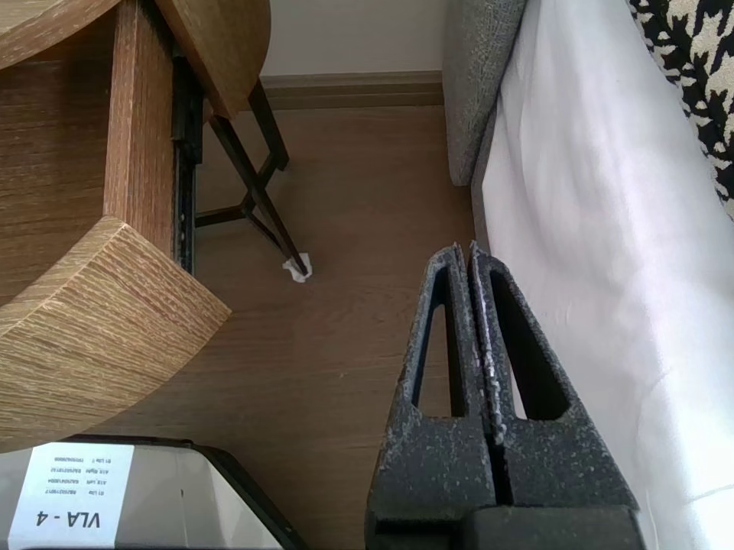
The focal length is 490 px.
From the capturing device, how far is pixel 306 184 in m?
0.973

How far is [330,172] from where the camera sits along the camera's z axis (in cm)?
98.1

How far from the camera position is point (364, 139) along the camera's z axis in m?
1.020

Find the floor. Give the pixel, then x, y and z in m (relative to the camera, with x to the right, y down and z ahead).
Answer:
[352,190], at (-0.026, -0.163, 0.956)

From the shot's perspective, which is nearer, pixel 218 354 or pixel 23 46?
pixel 23 46

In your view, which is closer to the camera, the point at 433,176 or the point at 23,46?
the point at 23,46

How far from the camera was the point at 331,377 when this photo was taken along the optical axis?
0.805 meters

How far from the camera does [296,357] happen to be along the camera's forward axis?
82.1cm

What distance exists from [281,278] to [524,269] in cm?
61.7

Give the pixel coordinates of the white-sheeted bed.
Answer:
(612, 305)

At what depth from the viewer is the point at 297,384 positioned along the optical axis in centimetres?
80.5

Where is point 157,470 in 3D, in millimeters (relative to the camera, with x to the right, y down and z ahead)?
(-209, 197, 514)

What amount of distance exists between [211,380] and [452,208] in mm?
515

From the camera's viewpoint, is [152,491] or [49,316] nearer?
[49,316]

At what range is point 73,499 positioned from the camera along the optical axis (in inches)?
20.11

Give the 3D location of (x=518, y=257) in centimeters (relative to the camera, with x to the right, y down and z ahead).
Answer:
(10.3, -1.2, 32.6)

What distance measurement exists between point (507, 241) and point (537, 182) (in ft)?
0.259

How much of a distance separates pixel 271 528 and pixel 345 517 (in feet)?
0.908

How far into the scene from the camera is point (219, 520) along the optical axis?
0.488 m
